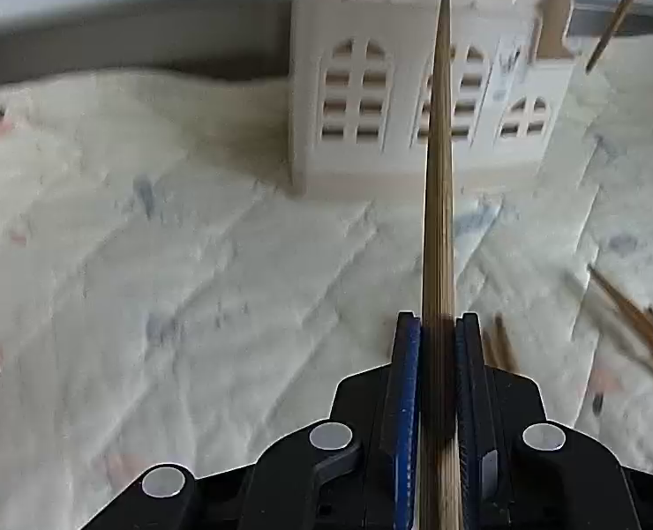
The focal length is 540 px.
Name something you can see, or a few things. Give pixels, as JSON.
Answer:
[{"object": "long tapered brown chopstick", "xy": [438, 167]}]

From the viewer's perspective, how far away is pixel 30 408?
0.25 metres

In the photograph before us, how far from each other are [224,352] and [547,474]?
22.6 centimetres

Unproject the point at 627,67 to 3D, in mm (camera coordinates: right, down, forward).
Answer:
(287, -189, 441)

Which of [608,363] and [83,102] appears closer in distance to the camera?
[608,363]

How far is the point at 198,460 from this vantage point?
0.24m

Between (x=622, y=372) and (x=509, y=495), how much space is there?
0.802ft

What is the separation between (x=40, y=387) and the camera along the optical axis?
0.840ft

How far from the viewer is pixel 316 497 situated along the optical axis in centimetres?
7.2

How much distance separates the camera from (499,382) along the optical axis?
0.09 metres

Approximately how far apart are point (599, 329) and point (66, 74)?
1.288 ft

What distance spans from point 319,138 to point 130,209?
138 mm

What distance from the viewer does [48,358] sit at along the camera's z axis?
10.56 inches

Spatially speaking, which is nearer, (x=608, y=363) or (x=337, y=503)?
(x=337, y=503)

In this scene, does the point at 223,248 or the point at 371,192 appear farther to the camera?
the point at 371,192

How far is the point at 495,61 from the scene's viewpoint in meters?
0.30

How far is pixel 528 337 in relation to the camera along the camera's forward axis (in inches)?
11.46

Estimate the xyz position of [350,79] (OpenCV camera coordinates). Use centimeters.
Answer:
(1.2, -10.8, 30.6)
